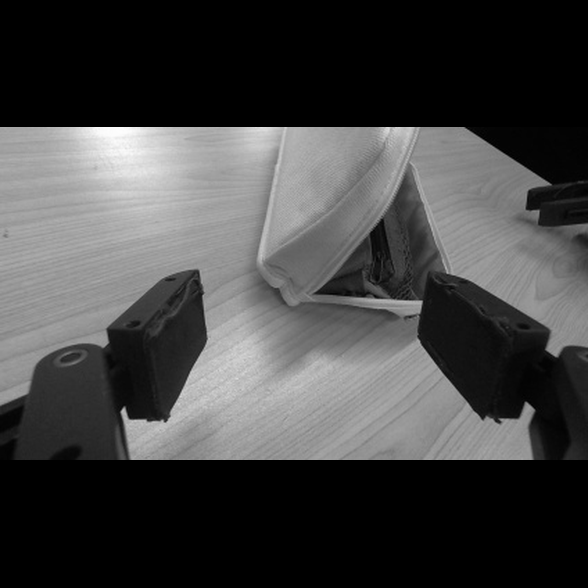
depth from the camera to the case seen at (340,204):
5 inches
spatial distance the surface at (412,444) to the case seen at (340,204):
5 inches
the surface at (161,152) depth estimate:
10 inches
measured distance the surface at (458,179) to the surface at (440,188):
2 inches
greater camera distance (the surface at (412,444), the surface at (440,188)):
The surface at (440,188)
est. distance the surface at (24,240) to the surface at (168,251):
3 inches
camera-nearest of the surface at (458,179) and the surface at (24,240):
The surface at (24,240)
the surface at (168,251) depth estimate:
7 inches
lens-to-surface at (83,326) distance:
6 inches
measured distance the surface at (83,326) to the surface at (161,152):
7 inches
